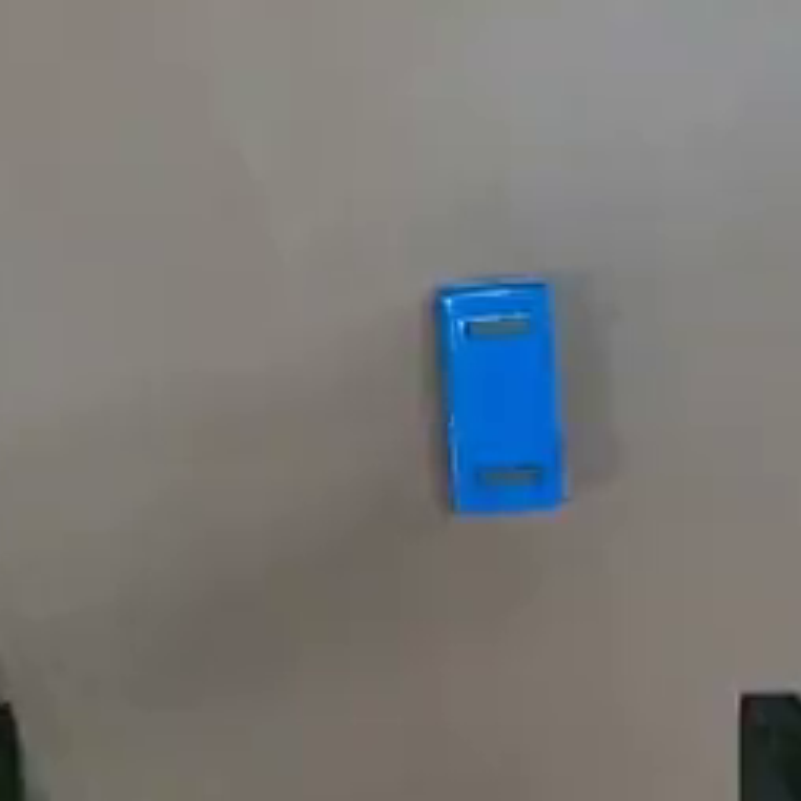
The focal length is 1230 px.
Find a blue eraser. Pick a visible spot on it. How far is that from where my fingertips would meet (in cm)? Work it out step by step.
Where the fingertips would meet: at (391, 704), depth ≈ 15.6 cm
Blue eraser: at (499, 367), depth ≈ 57.6 cm
Ahead = object depth - fingertip depth = 57.6 - 15.6 = 42.0 cm
Right of the fingertips ≈ 2.8 cm
Down from the fingertips ≈ -1.2 cm
Total distance = sqrt(ahead^2 + right^2 + down^2) = sqrt(42.0^2 + 2.8^2 + (-1.2)^2) = 42.1 cm
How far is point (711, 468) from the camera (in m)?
0.609
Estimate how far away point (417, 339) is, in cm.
60.9
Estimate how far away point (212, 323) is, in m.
0.613
